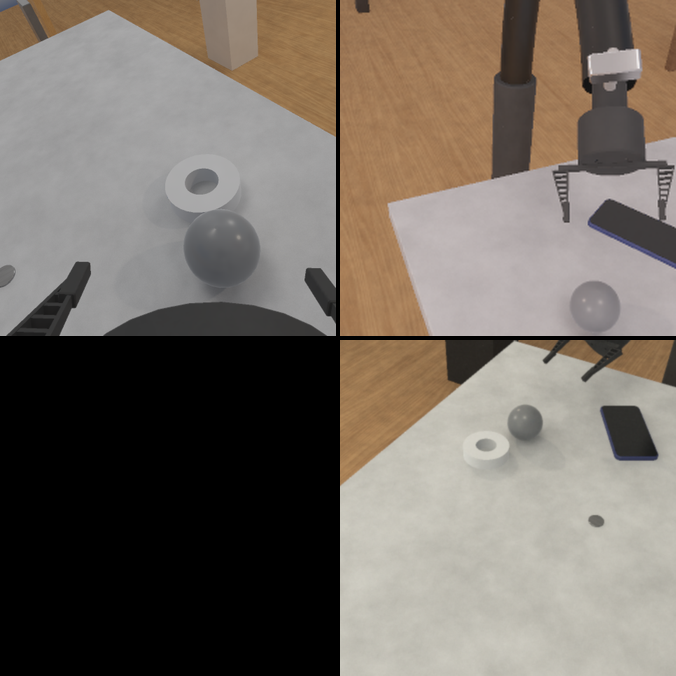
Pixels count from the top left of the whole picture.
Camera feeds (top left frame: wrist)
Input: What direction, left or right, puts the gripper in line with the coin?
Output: left
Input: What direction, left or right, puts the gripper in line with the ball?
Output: right
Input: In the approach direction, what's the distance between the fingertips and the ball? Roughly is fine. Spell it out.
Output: six centimetres
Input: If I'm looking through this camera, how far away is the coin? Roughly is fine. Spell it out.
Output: thirty centimetres
